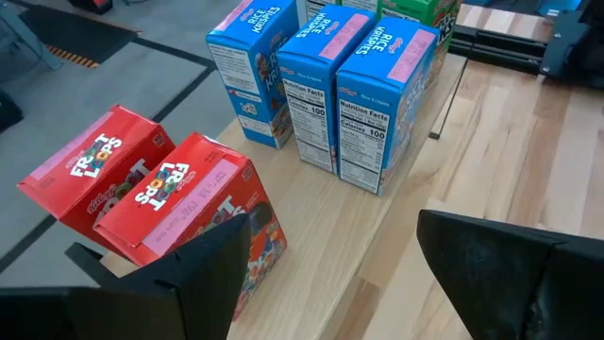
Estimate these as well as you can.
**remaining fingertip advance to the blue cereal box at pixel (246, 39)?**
about 5.9 in

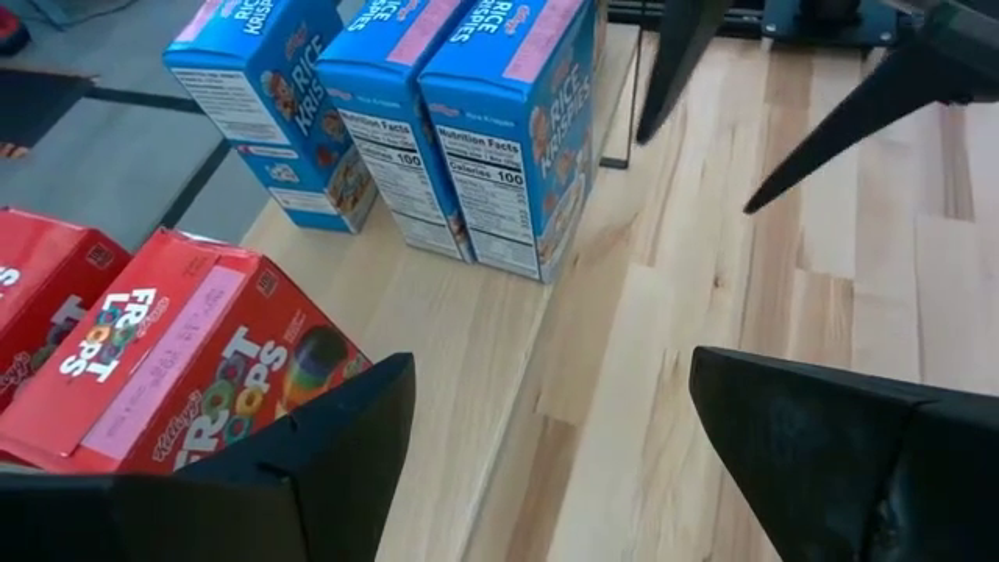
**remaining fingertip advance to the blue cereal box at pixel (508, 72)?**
about 3.7 in

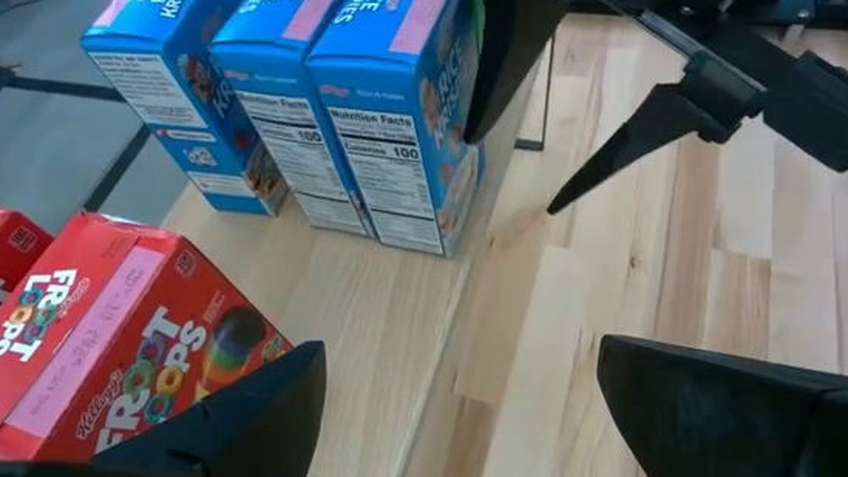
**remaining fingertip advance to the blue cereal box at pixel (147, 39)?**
about 5.1 in

